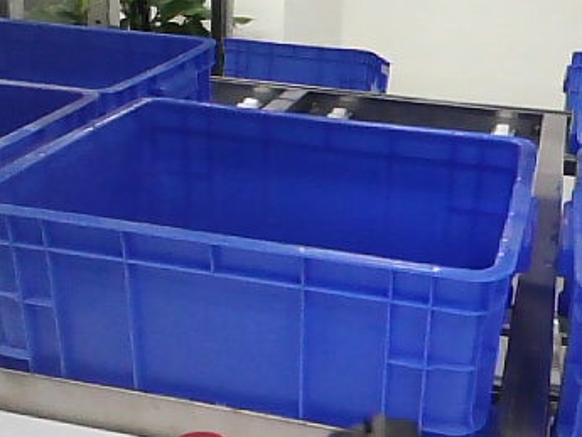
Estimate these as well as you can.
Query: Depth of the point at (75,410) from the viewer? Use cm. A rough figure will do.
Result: 69
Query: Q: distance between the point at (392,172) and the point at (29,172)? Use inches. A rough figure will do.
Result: 14
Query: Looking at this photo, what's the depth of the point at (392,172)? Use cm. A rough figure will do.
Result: 86
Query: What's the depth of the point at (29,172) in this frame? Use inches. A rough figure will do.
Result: 29
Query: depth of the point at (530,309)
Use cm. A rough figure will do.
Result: 79
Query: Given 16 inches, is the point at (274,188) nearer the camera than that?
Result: no
